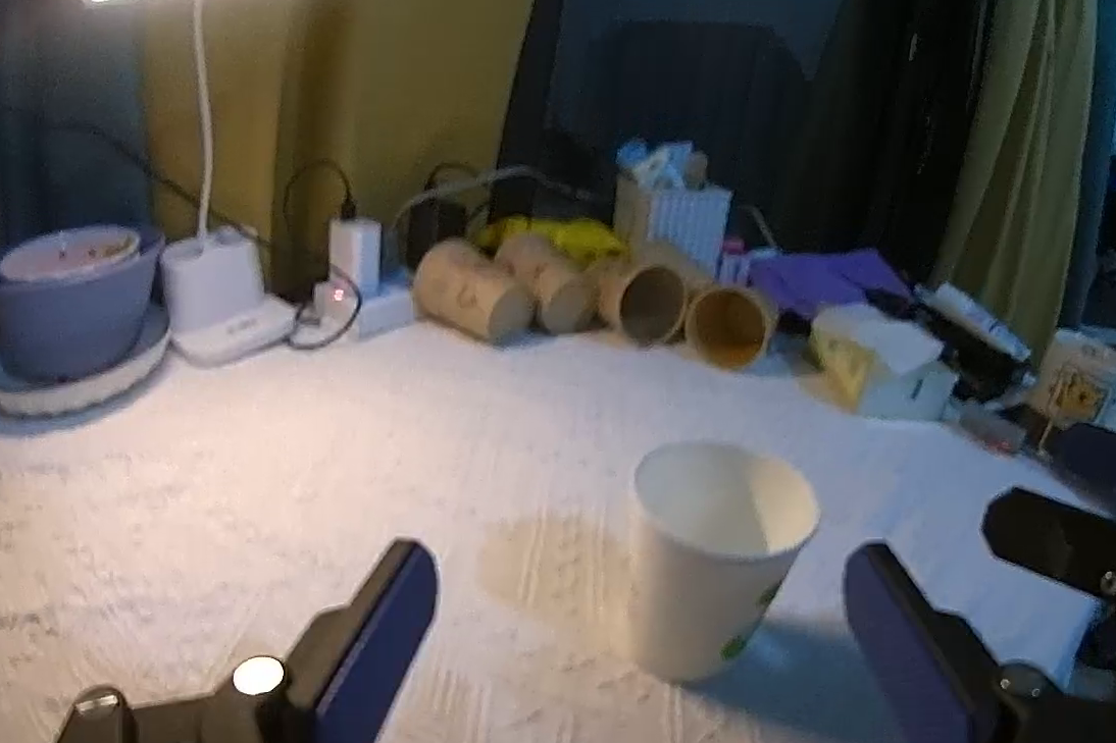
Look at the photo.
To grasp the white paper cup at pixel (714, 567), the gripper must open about 5.3 centimeters.
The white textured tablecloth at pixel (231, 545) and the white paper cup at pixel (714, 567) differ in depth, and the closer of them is the white paper cup.
